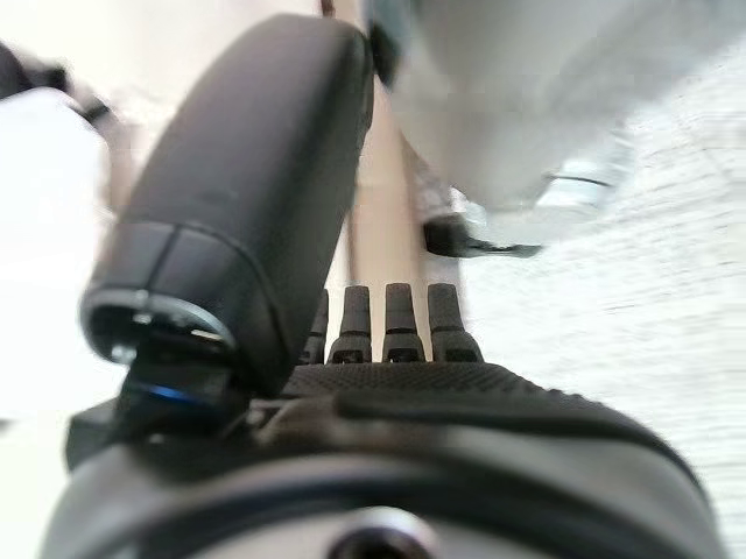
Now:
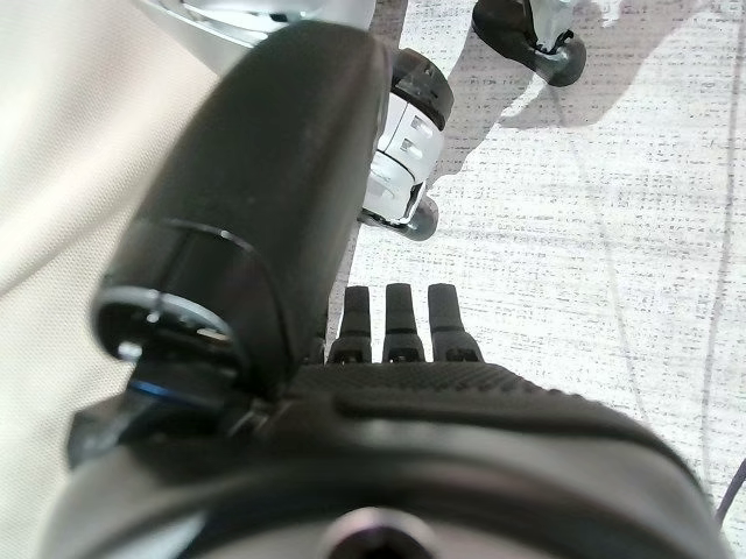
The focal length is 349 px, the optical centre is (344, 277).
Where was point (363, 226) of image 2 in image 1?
[457, 259]
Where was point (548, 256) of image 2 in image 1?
[683, 224]
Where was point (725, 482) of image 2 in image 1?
out of view
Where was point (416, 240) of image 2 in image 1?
[524, 254]
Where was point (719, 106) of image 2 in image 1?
out of view
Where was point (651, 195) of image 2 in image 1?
out of view
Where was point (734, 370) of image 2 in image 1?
out of view
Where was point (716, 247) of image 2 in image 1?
out of view
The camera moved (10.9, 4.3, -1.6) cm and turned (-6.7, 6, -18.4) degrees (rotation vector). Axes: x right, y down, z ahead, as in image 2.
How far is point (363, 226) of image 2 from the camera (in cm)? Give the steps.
Same point in image 1: (457, 259)
Lens distortion: small
With the camera's turn undone = (457, 259) rotated by (6.7, -6, 18.4) degrees = (425, 250)
Shift in x = 425 - 363 = 62 px
Pixels from centre = 425 - 344 = 81 px
Depth = (focal length * move right - pixels from centre * move ahead) / shift = (349 * 10.9 - 81 * (-1.6)) / 62 = (3804.1 - (-129.6)) / 62 = 3933.7 / 62 = 63.4 cm
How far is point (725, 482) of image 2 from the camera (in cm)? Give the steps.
Same point in image 1: out of view, so can't triangulate
Depth ~ 45.1 cm
